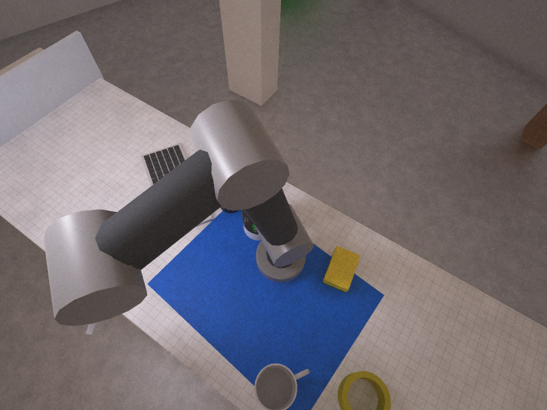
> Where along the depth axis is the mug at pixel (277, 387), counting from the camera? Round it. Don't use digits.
Seventy-two centimetres
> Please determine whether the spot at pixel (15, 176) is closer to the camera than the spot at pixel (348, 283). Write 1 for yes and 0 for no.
0
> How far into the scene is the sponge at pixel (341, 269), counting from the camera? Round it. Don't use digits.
Eighty-three centimetres
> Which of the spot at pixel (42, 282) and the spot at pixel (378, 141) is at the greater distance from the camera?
The spot at pixel (378, 141)
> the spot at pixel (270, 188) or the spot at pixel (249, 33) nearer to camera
The spot at pixel (270, 188)
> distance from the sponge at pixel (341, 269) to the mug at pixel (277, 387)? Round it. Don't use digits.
Thirty-one centimetres
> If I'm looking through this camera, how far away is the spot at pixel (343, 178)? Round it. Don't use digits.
One hundred seventy-five centimetres
